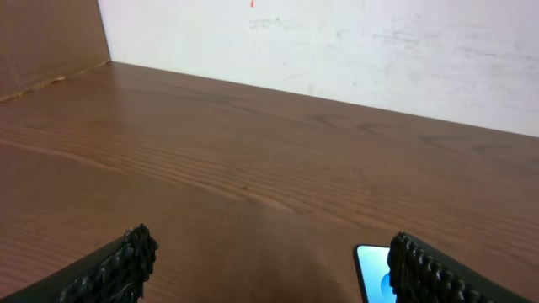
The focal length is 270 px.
1. Estimate depth: the phone. Reply in plain English.
275 millimeters, roughly.
2. What vertical offset, in the gripper frame, lies between the phone and the gripper's approach axis? Reply in plain English.
Approximately 143 millimeters down.
3. How far to the left or right of where the gripper is pointing is the phone? Reply in plain English.
Just about 99 millimeters to the right.
